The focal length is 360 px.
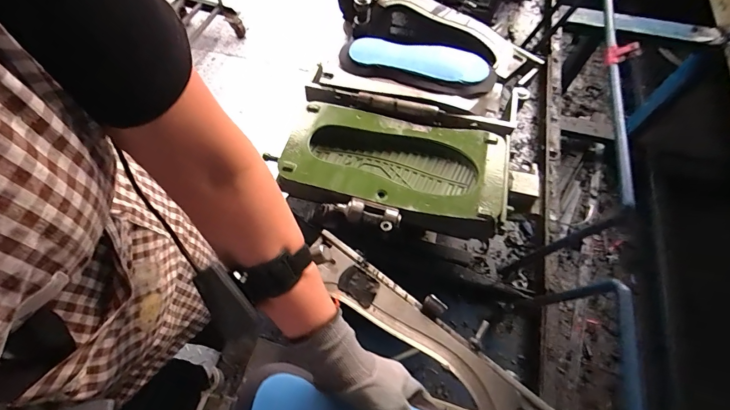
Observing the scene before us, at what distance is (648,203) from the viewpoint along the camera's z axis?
142.9 centimetres

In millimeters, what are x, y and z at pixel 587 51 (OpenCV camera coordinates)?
(783, -544, 1349)

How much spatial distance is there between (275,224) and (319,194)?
0.749 ft

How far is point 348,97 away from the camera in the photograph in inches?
25.46

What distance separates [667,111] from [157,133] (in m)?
1.781

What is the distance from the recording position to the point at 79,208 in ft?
0.688

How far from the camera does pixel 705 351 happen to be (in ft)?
4.380

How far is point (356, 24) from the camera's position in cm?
87.0

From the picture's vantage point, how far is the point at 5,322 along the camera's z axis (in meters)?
0.182

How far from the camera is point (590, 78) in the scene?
72.12 inches

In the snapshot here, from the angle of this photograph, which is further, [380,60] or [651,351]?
[651,351]

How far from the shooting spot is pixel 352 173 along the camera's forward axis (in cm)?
56.4

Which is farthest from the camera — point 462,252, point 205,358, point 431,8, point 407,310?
point 205,358

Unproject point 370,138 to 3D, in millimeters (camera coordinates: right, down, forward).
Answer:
(8, -112, 617)

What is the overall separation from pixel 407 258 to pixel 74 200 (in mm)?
525

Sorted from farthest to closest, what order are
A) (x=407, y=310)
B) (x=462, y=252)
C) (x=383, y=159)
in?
(x=462, y=252)
(x=383, y=159)
(x=407, y=310)

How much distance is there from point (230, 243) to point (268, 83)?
1712 mm

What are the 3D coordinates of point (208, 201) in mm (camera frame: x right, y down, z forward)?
(-138, -3, 311)

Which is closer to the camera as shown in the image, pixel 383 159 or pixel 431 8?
pixel 383 159

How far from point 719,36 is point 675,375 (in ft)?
3.676

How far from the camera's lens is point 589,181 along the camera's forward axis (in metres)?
1.552

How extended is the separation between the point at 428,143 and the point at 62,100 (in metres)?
0.500
